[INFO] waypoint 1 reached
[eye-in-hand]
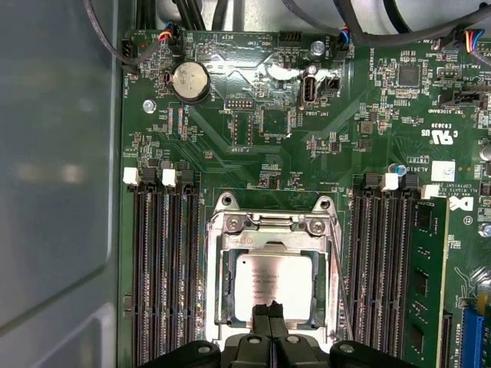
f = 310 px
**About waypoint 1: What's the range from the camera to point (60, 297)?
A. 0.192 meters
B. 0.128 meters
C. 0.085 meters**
B. 0.128 meters

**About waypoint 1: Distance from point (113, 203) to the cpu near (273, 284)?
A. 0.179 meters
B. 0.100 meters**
B. 0.100 meters

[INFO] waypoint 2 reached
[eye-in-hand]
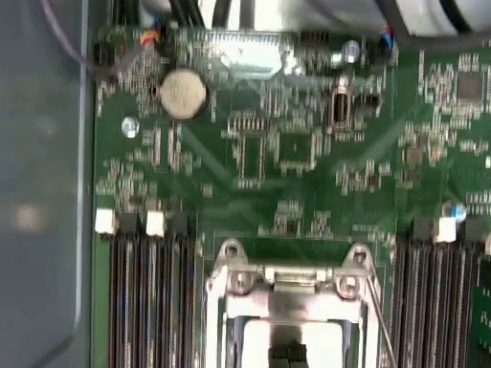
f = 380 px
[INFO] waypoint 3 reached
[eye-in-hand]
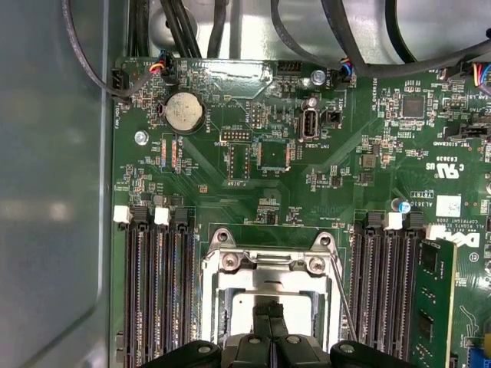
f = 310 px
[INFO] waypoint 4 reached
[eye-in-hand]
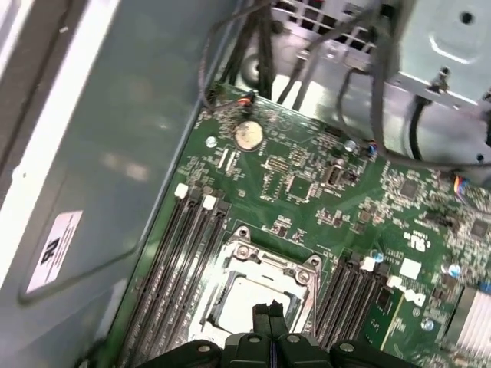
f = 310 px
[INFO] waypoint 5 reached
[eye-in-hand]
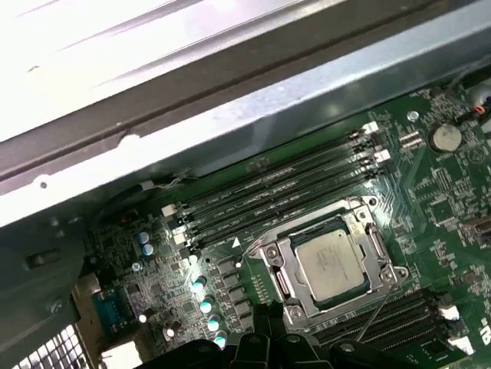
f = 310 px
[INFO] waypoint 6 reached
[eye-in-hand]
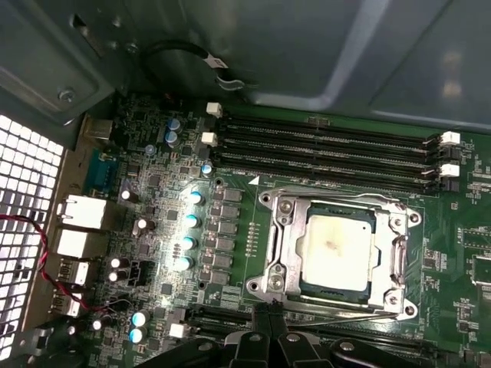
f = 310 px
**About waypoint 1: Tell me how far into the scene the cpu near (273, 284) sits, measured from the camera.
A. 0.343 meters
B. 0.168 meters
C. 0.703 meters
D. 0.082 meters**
B. 0.168 meters

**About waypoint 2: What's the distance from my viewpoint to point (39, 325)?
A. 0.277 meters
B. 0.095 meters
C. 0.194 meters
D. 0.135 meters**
D. 0.135 meters

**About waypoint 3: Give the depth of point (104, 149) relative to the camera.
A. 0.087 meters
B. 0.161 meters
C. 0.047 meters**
B. 0.161 meters

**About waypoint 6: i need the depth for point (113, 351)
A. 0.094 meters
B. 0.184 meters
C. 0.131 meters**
B. 0.184 meters

